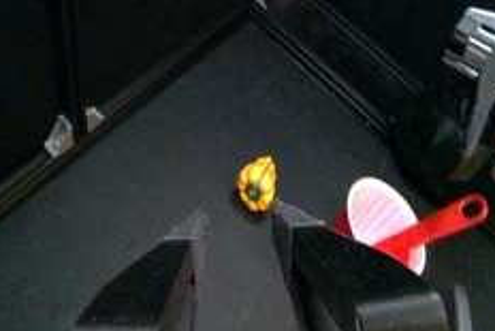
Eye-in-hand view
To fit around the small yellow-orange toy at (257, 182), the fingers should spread 5.0 centimetres.
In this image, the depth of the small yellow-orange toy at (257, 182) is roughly 45.6 centimetres.
